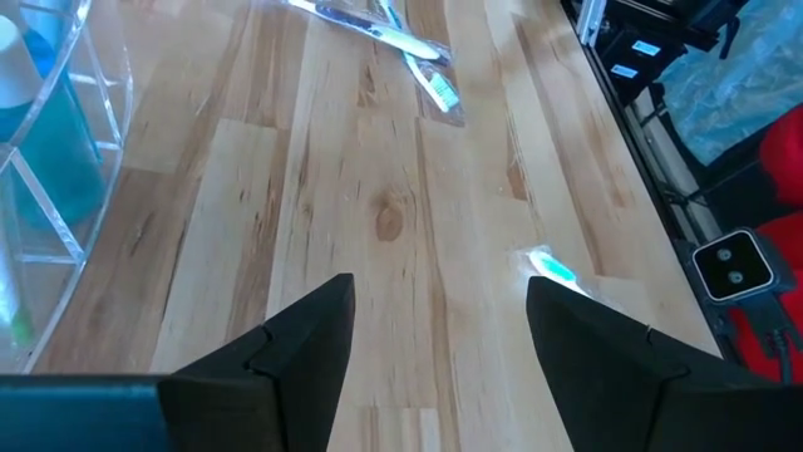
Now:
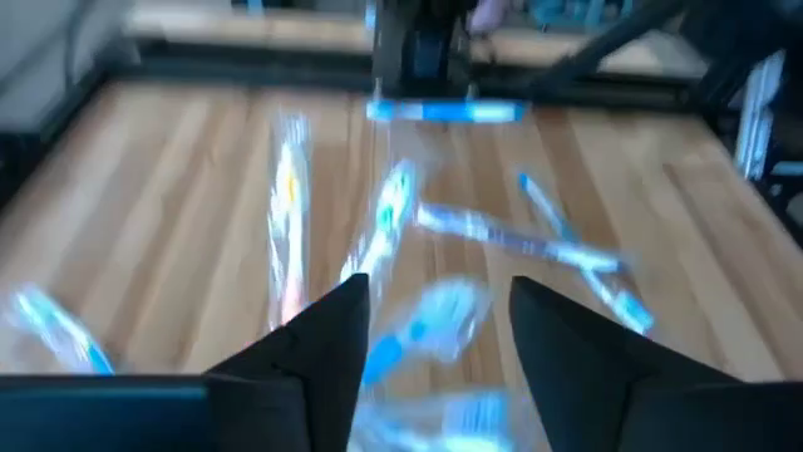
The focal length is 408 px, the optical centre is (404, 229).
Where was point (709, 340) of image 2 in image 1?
[507, 130]
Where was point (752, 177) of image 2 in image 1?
[586, 43]
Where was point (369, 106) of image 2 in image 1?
out of view
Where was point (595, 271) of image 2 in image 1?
[414, 55]
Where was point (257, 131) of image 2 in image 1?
out of view
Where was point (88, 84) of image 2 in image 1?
out of view
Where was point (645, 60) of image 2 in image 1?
out of view
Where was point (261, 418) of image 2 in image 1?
on the gripper
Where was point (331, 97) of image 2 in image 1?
out of view
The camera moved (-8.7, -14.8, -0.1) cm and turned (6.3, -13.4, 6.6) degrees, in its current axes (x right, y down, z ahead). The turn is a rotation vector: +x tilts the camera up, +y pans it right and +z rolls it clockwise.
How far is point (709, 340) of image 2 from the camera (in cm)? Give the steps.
Same point in image 1: (507, 130)
Lens distortion: small
With the camera's turn undone = (507, 130) rotated by (-6.3, 13.4, -6.6) degrees = (602, 152)
Disparity in y = 152 - 340 = -188 px
Pixels from centre = 152 - 229 = -77 px
Depth = (focal length × move down - pixels from centre × move ahead) / disparity = (408 × (-14.8) - (-77) × (-0.1)) / (-188) = (-6038.4 - 7.7) / (-188) = -6046.1 / (-188) = 32.2 cm
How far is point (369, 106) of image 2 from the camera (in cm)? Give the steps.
Same point in image 1: out of view, so can't triangulate
Estimated depth ≈ 47.3 cm
